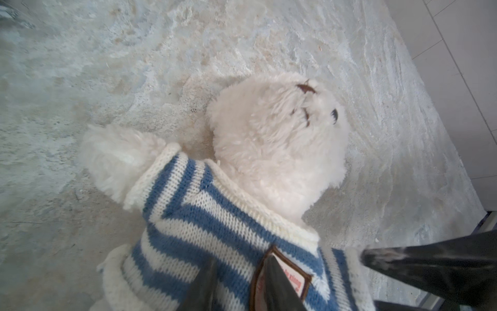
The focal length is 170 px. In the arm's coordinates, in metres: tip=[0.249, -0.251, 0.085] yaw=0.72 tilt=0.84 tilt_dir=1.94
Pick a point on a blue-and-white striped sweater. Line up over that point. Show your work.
Blue-and-white striped sweater: pixel (204, 218)
Where the gripper would land: (238, 266)
Offset right in the image ≈ -0.019 m
Offset up in the image ≈ 0.023 m
Image right, in the arm's axes = (cos(yaw), sin(yaw)) = (cos(0.72), sin(0.72)) = (0.752, 0.659)
Image up, in the arm's axes = (-sin(yaw), cos(yaw)) = (-0.659, 0.752)
Move = offset right * image right + offset up * image up = -0.019 * (0.752, 0.659) + 0.023 * (-0.659, 0.752) = (-0.029, 0.005) m
New position = tip + move = (0.249, -0.251) + (-0.029, 0.005) = (0.220, -0.246) m
Distance to move = sqrt((-0.029)^2 + 0.005^2) = 0.029 m
Lined up before moving (within 0.02 m)? 0.029 >= 0.02, so no
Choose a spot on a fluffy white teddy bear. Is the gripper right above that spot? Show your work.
Fluffy white teddy bear: pixel (225, 210)
Where the gripper would land: (238, 266)
Offset right in the image ≈ -0.007 m
Offset up in the image ≈ 0.028 m
Image right, in the arm's axes = (cos(yaw), sin(yaw)) = (cos(0.72), sin(0.72)) = (0.752, 0.659)
Image up, in the arm's axes = (-sin(yaw), cos(yaw)) = (-0.659, 0.752)
Move = offset right * image right + offset up * image up = -0.007 * (0.752, 0.659) + 0.028 * (-0.659, 0.752) = (-0.024, 0.016) m
New position = tip + move = (0.249, -0.251) + (-0.024, 0.016) = (0.225, -0.235) m
Distance to move = sqrt((-0.024)^2 + 0.016^2) = 0.029 m
Lined up (within 0.02 m)? 0.029 >= 0.02, so no
